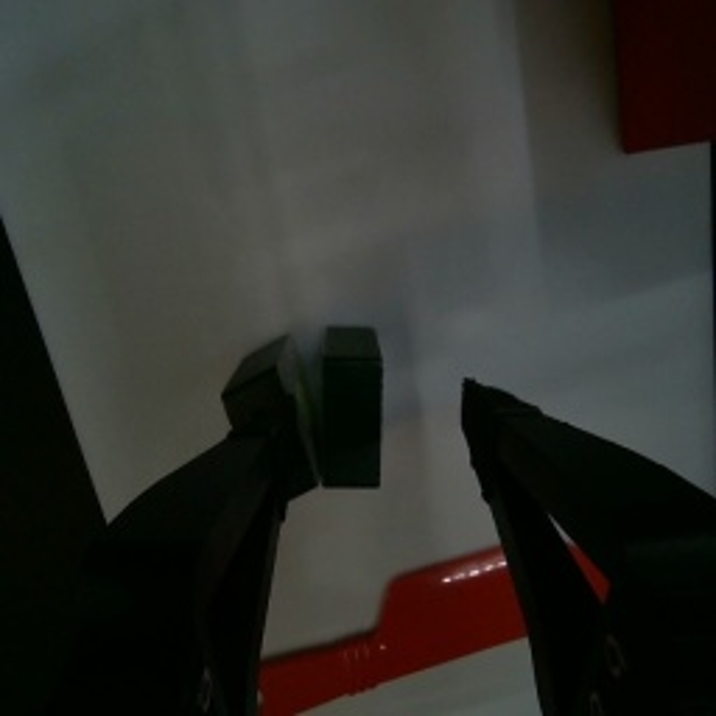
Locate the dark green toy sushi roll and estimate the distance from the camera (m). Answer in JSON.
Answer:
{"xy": [342, 406], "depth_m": 0.144}

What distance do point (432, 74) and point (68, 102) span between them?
0.124 meters

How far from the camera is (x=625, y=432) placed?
17.9cm

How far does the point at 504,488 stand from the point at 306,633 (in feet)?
0.383

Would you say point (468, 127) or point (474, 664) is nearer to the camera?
point (468, 127)

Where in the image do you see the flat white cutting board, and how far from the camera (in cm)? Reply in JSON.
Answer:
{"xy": [420, 199], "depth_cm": 15.7}

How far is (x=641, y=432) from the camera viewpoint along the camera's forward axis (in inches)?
7.05

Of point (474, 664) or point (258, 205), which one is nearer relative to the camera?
point (258, 205)

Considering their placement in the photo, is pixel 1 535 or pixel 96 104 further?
pixel 1 535

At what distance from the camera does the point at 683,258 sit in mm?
164

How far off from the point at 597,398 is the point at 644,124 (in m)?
0.077

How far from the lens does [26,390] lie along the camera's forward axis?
0.167 m

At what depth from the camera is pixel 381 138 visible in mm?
152

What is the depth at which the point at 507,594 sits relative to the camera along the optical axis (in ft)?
0.630

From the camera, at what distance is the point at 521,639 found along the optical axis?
197 mm

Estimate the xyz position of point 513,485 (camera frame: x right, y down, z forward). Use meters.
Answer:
(0.042, 0.026, 0.121)

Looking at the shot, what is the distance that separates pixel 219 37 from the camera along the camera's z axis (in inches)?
5.67

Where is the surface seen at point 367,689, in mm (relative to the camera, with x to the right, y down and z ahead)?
(3, 114, 201)

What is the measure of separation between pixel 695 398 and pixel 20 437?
27.1 centimetres
